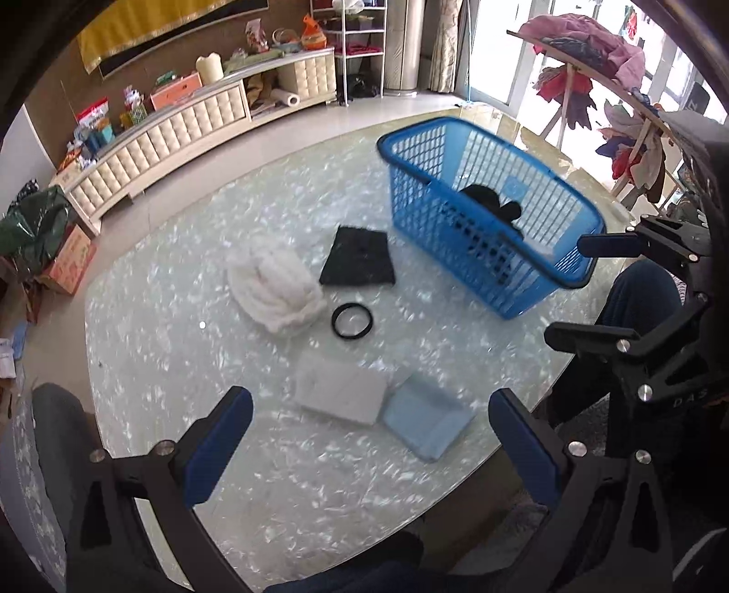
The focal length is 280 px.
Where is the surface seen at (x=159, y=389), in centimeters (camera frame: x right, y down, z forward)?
(-26.3, 10.5, 26.8)

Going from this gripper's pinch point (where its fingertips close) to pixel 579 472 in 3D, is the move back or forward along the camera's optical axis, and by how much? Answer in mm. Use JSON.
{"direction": "back", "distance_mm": 82}

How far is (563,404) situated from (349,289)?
17.86 inches

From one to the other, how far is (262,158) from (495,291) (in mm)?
1308

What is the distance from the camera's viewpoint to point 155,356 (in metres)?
0.287

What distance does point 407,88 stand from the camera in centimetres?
153.6

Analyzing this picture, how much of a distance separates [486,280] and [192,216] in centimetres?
46.9

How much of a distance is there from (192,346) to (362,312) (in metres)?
0.218

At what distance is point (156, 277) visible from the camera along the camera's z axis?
34.3 cm

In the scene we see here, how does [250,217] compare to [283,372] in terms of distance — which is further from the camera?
[250,217]

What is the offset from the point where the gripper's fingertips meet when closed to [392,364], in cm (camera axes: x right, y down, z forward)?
(2.6, 2.8, 16.3)

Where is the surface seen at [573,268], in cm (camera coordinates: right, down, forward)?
(20.1, -3.6, 21.8)

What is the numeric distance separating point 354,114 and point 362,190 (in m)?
1.366

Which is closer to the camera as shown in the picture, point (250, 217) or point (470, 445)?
point (470, 445)

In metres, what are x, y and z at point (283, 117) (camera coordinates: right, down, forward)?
(-0.520, -1.152, 1.366)

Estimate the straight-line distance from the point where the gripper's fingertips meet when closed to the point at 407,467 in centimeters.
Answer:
17.4

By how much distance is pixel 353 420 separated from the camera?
10.05 inches

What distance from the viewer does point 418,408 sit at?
270 mm

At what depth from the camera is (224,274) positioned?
1.132ft

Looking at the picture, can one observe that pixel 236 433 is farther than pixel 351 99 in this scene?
No

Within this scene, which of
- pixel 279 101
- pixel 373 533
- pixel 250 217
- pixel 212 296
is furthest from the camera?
pixel 279 101

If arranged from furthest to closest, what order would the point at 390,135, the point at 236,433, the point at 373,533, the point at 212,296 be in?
the point at 212,296 → the point at 390,135 → the point at 373,533 → the point at 236,433

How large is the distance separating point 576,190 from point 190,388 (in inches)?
20.98

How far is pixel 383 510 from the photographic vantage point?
0.732ft

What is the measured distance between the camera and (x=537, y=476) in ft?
0.201

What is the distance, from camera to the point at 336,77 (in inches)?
51.70

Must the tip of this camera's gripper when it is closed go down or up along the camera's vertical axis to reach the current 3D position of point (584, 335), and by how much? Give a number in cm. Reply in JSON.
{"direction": "up", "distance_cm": 2.0}
